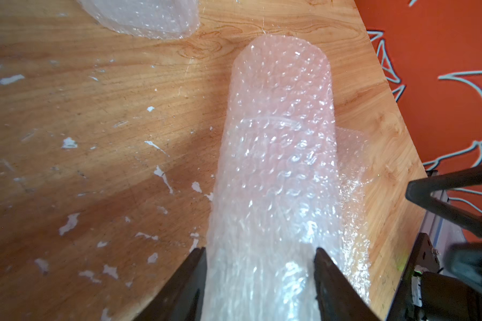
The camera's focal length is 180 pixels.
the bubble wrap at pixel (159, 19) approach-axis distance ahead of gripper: 0.124 meters
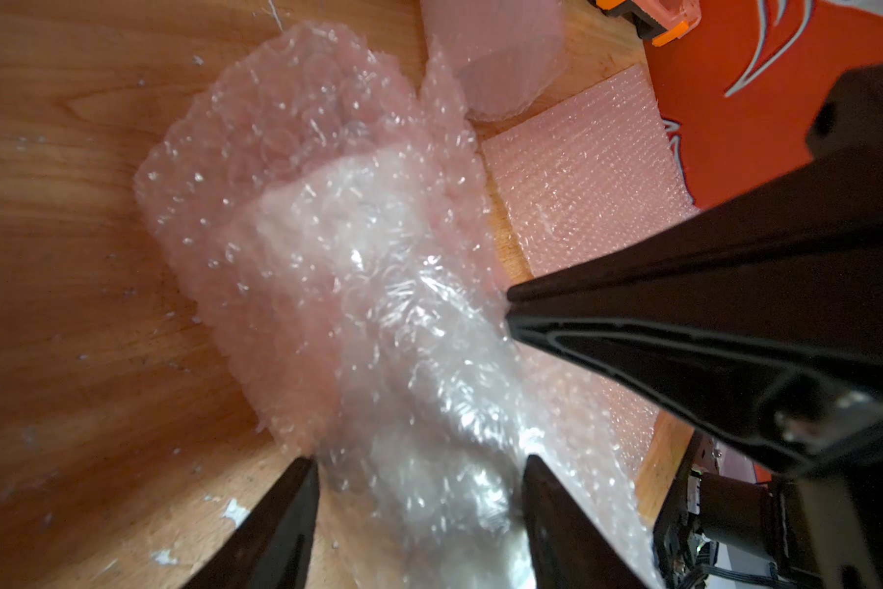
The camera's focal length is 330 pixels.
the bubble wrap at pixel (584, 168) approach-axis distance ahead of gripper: 0.258 meters
